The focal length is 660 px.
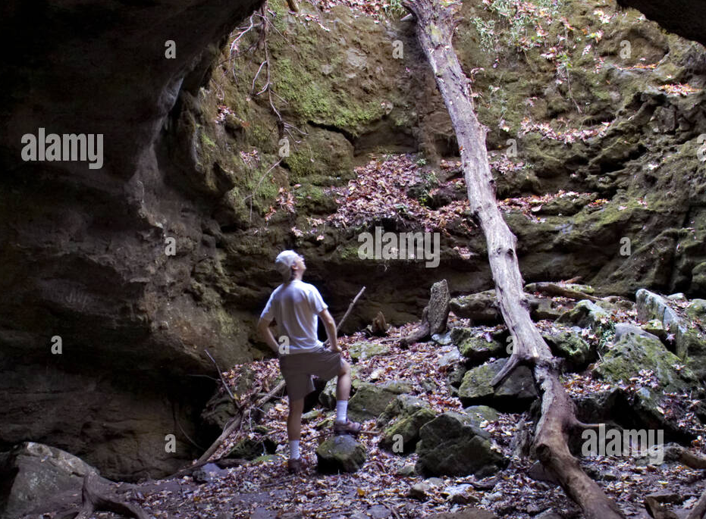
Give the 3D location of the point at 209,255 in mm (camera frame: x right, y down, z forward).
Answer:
(-2144, -50, 10059)

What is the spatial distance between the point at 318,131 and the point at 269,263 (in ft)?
9.59

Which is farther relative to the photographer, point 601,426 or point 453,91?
point 453,91

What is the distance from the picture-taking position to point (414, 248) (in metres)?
11.2

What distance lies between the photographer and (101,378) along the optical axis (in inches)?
352

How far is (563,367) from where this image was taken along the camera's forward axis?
7.74 meters

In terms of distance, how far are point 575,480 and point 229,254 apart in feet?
22.1

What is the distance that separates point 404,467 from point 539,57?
9.67m

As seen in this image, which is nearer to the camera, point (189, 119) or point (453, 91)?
point (189, 119)

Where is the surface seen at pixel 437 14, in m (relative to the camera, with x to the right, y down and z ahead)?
(1.74, -5.01, 13.54)

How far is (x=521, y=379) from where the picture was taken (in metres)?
7.53

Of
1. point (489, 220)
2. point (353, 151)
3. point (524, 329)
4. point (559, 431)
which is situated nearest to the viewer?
point (559, 431)

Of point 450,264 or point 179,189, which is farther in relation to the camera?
point 450,264

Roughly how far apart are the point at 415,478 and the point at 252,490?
162 centimetres

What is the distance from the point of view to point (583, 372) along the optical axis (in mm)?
7637

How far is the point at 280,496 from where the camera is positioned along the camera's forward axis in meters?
6.12

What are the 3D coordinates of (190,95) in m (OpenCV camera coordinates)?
(-1.96, -1.99, 8.21)

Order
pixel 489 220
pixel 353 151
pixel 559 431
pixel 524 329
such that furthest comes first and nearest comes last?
pixel 353 151 > pixel 489 220 > pixel 524 329 > pixel 559 431

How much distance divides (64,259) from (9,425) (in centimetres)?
220

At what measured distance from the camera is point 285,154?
1166cm

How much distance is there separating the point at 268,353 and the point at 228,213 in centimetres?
231

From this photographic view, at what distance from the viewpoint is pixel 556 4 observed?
13558 millimetres

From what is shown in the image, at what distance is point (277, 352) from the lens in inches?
270
